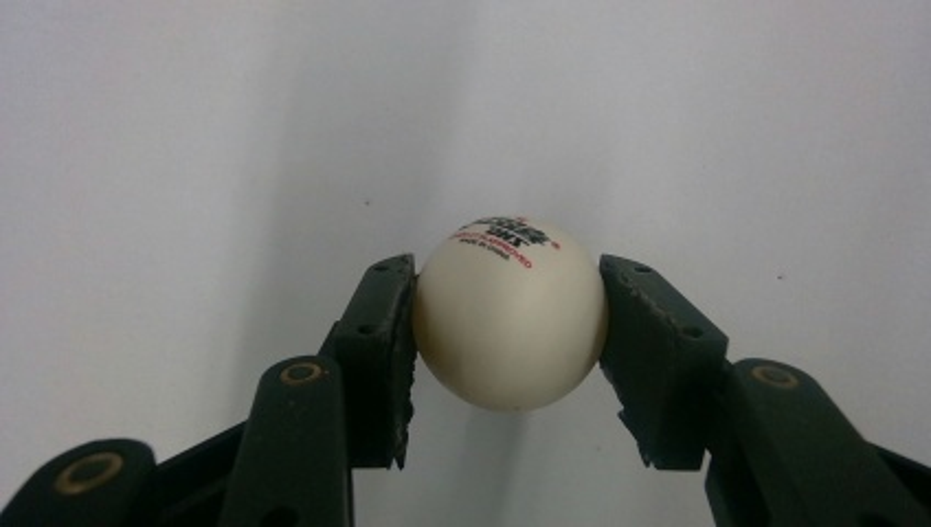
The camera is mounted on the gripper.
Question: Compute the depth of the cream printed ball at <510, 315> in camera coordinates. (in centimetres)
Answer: 7.0

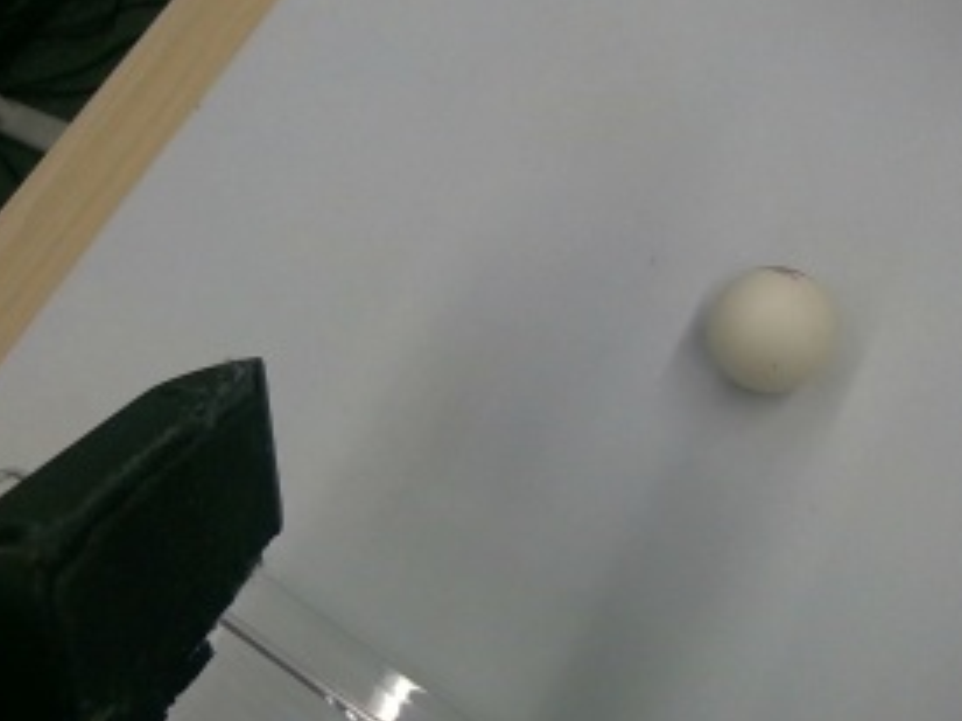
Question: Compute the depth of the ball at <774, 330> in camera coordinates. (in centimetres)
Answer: 22.9

